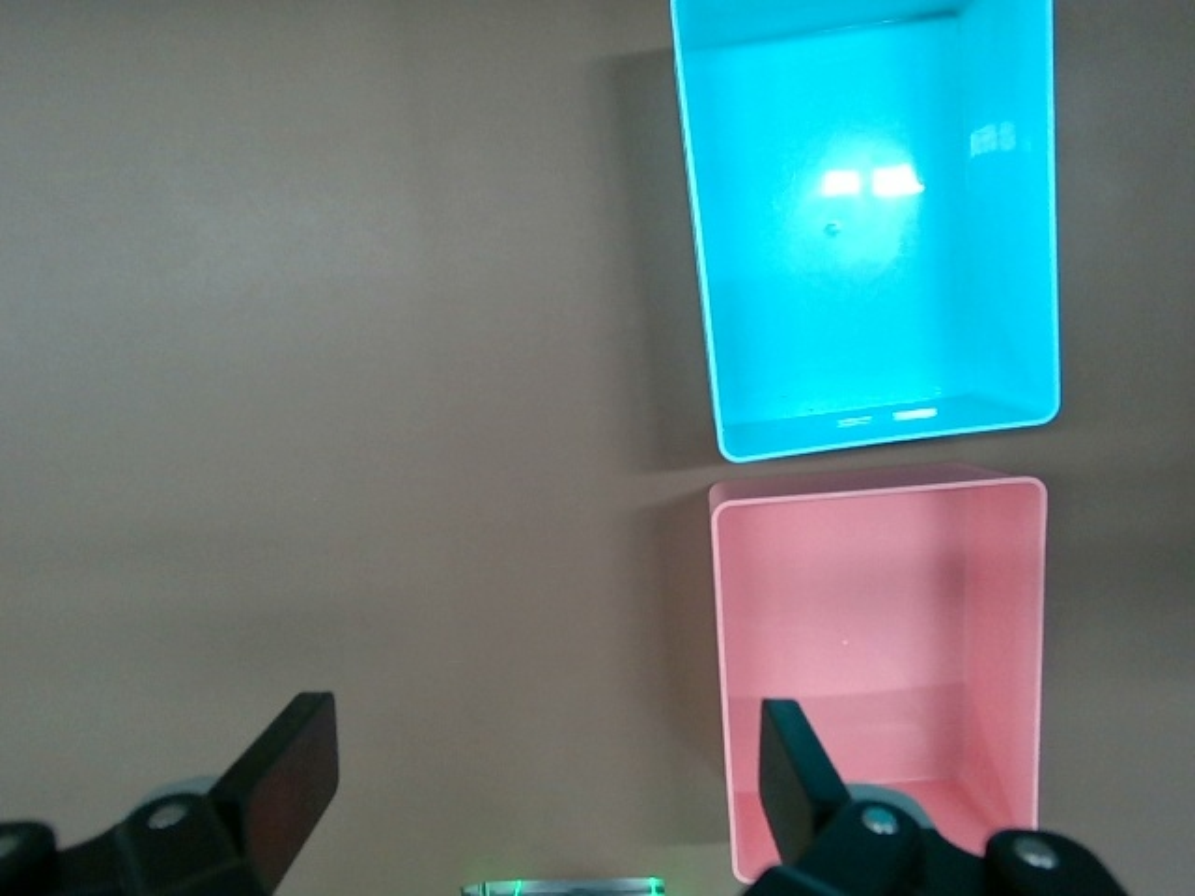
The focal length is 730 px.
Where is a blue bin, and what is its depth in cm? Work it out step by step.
Location: (869, 139)
Edge pixels: (696, 230), (1054, 223)
Size in the image = sqrt((1054 - 696)^2 + (230 - 223)^2) = 358 px
Real size ≈ 25.3 cm
Depth = focal length * real size / size in the image = 730 * 25.3 / 358 = 51.6 cm
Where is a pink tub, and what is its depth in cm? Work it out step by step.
Location: (878, 588)
Edge pixels: (720, 680), (1041, 661)
Size in the image = sqrt((1041 - 720)^2 + (680 - 661)^2) = 322 px
Real size ≈ 25.7 cm
Depth = focal length * real size / size in the image = 730 * 25.7 / 322 = 58.3 cm
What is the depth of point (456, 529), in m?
0.636
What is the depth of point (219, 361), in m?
0.615
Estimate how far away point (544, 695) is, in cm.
66.2
